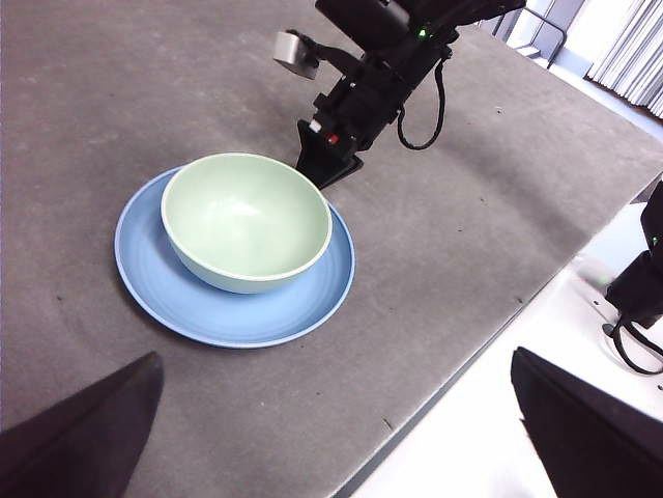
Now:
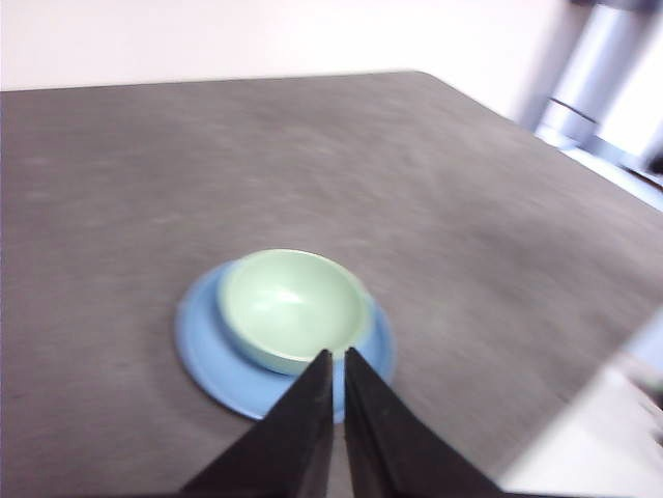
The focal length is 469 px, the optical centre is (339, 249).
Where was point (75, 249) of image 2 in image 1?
[2, 176]
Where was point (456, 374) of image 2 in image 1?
[419, 285]
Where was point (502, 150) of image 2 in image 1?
[465, 56]
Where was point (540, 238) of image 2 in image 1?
[502, 146]
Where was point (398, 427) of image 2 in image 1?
on the gripper
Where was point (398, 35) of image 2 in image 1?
out of view
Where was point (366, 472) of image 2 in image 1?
on the gripper
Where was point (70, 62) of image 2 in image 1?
out of view
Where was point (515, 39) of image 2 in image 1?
out of view
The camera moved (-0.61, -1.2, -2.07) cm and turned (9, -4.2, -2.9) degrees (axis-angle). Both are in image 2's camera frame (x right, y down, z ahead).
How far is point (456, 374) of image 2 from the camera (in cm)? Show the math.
Same point in image 1: (419, 285)
Lens distortion: small
Without the rotation = (419, 285) rotated by (-9, 4.2, 2.9) degrees = (454, 367)
Parallax in y = 367 - 374 = -7 px, too small to triangulate
Depth ≈ 48.5 cm
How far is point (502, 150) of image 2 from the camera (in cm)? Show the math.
Same point in image 1: (465, 56)
Lens distortion: small
Without the rotation = (465, 56) rotated by (-9, 4.2, 2.9) degrees = (503, 141)
Parallax in y = 141 - 150 = -9 px, too small to triangulate
Depth ≈ 96.0 cm
